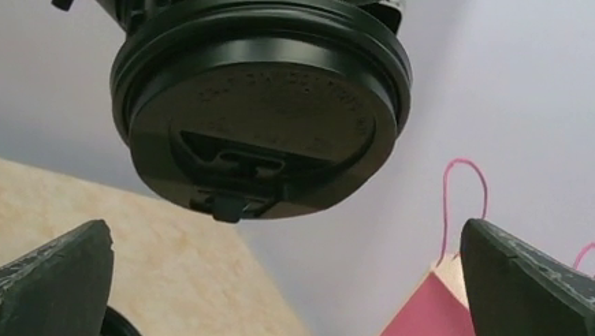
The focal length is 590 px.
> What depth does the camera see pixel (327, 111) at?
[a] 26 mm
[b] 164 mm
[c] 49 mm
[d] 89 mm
[b]
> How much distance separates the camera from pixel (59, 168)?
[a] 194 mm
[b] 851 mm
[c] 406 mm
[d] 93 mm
[b]
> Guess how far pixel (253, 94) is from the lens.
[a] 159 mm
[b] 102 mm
[a]
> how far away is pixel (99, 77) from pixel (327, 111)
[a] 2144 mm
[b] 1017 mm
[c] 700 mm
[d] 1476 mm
[c]
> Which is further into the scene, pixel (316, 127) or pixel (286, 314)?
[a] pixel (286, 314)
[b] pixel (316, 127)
[a]
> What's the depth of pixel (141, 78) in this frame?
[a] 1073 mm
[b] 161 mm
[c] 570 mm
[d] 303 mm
[b]
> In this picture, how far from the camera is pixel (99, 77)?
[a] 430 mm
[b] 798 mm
[b]
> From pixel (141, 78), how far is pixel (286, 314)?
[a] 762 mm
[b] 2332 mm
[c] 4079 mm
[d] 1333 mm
[a]
